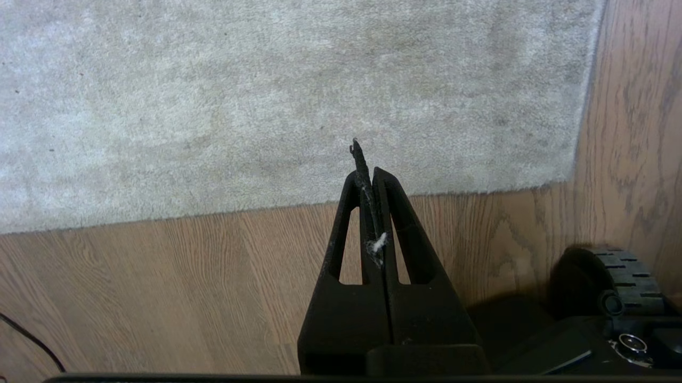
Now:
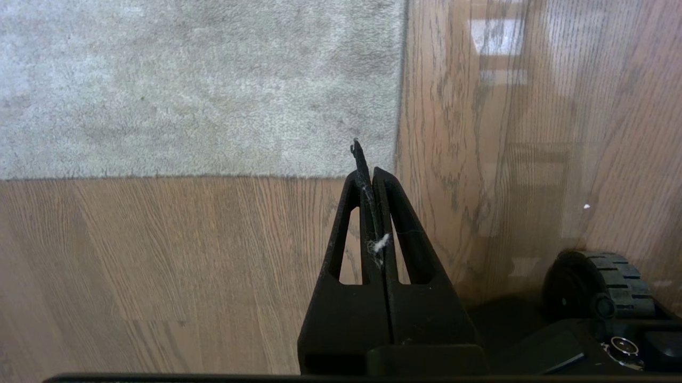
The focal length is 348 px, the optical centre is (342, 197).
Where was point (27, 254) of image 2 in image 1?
[188, 287]
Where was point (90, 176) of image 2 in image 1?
[259, 208]
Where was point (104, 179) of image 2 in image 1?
[271, 209]
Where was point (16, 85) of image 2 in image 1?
[199, 127]
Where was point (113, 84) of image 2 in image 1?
[294, 116]
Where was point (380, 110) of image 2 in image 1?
[568, 119]
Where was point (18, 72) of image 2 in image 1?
[202, 114]
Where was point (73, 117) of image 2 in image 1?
[250, 152]
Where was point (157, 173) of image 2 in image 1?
[328, 200]
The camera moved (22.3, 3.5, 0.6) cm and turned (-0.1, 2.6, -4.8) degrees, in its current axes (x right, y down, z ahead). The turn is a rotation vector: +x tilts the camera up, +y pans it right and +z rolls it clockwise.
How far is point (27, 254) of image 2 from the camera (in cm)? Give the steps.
In image 1: (188, 287)
Lens distortion: small
With the camera's turn undone = (188, 287) rotated by (0.1, -2.6, 4.8) degrees = (162, 274)
Disparity in x = 162 - 27 = 135 px
Pixels from centre = 162 - 342 = -180 px
Depth = (focal length × move right - pixels from centre × move ahead) / disparity = (348 × 22.3 - (-180) × 0.6) / 135 = (7760.4 - (-108)) / 135 = 7868.4 / 135 = 58.3 cm
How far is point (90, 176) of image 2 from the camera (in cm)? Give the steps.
In image 1: (259, 208)
Lens distortion: small
With the camera's turn undone = (259, 208) rotated by (0.1, -2.6, 4.8) degrees = (242, 200)
Disparity in x = 242 - 90 = 152 px
Pixels from centre = 242 - 342 = -100 px
Depth = (focal length × move right - pixels from centre × move ahead) / disparity = (348 × 22.3 - (-100) × 0.6) / 152 = (7760.4 - (-60)) / 152 = 7820.4 / 152 = 51.4 cm
